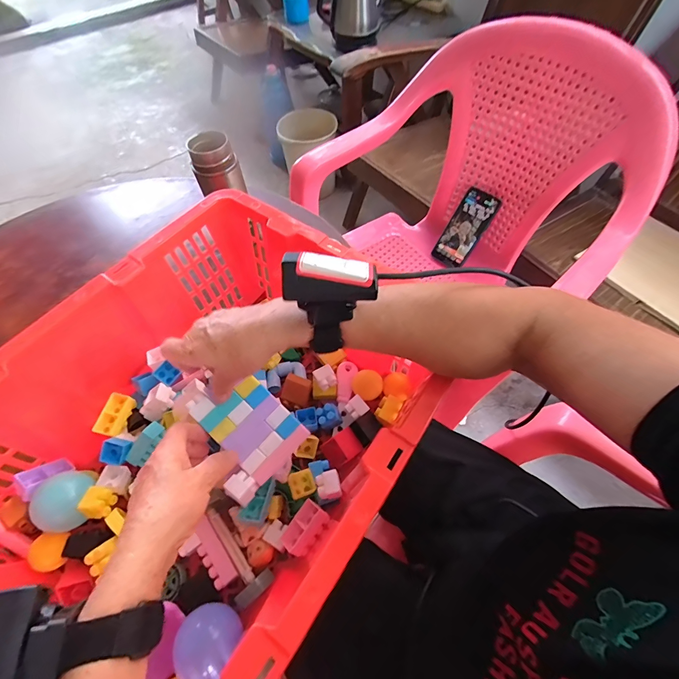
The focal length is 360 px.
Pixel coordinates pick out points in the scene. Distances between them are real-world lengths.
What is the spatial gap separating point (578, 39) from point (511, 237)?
0.313 m

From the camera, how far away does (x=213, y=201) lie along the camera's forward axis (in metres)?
0.426

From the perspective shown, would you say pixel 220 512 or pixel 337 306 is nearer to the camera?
pixel 337 306

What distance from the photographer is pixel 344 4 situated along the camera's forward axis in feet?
3.391

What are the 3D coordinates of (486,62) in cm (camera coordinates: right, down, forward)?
(25.9, -48.7, 63.0)

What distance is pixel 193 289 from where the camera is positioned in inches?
17.93

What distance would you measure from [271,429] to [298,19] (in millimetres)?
1465

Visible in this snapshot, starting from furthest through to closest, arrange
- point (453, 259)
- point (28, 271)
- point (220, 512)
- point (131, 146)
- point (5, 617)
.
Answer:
point (131, 146) > point (453, 259) > point (28, 271) > point (220, 512) > point (5, 617)

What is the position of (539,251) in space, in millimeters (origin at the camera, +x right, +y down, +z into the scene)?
(472, -209, 846)

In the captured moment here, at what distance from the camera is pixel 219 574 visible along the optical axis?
0.348 meters

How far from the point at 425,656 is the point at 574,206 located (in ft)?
3.660

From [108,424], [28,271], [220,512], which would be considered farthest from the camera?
[28,271]

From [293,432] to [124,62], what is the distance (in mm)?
2390

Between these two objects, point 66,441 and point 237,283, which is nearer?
point 66,441

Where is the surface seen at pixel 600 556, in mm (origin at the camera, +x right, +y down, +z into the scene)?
(183, 153, 252)

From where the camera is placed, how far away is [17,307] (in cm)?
56.3

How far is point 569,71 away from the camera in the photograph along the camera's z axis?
563 millimetres

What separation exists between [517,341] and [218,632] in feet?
1.152

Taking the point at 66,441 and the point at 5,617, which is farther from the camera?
the point at 66,441

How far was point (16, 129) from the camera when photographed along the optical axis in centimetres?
163.3

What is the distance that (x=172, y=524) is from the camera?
0.246 meters

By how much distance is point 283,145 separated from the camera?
4.043 feet

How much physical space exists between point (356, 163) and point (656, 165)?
0.757 metres
